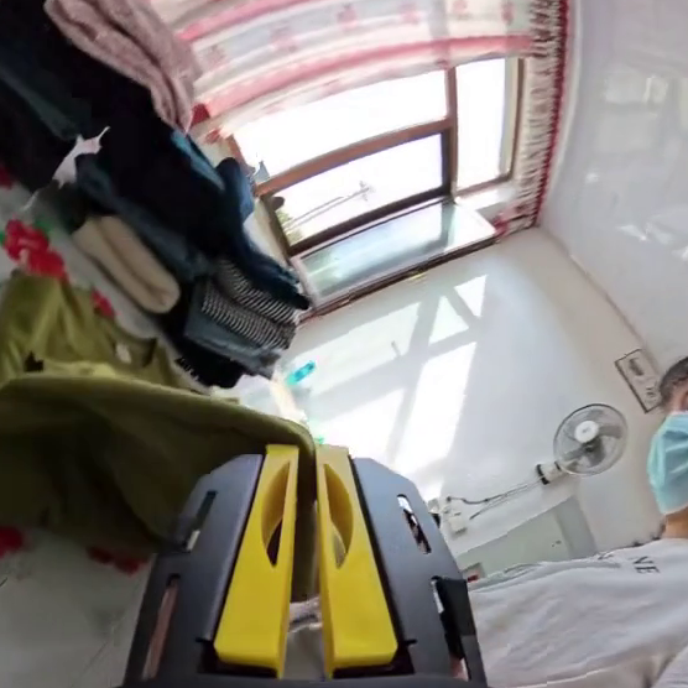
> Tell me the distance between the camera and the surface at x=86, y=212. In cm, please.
49 cm or so.
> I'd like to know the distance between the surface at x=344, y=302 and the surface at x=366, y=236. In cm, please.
My estimate is 55 cm.
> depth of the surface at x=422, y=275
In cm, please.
Roughly 259 cm from the viewpoint.
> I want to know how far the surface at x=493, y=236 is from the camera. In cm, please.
About 248 cm from the camera.
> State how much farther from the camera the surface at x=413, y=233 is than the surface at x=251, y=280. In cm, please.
Close to 186 cm.
